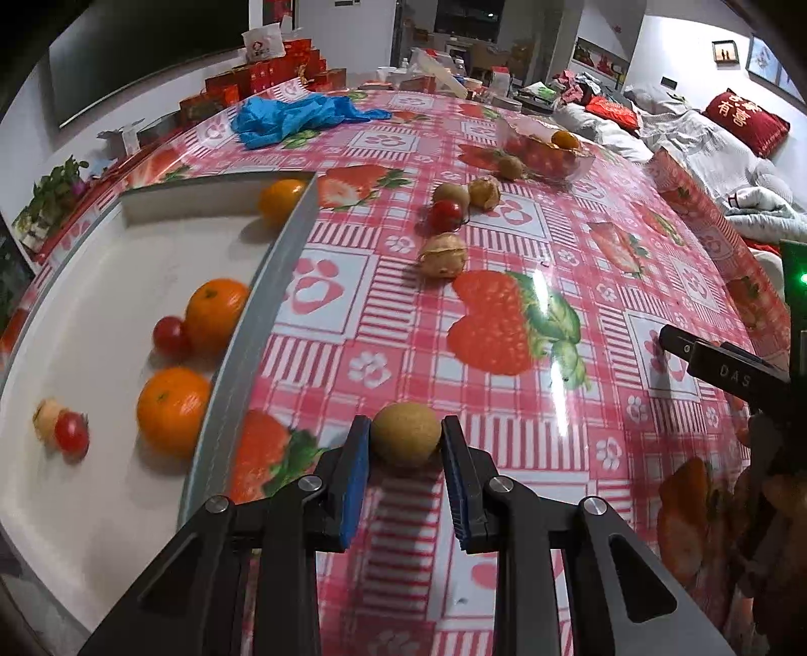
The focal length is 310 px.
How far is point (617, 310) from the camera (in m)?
0.19
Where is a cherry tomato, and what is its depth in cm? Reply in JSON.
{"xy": [447, 216], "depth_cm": 19.7}
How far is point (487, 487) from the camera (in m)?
0.07
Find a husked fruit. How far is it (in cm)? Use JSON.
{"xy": [443, 255], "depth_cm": 16.9}
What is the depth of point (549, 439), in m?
0.13
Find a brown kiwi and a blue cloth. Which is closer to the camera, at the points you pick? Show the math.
Brown kiwi: at (406, 440), depth ≈ 10.4 cm
Blue cloth: at (298, 116), depth ≈ 29.2 cm
Comparison: 10.4 < 29.2
Answer: brown kiwi
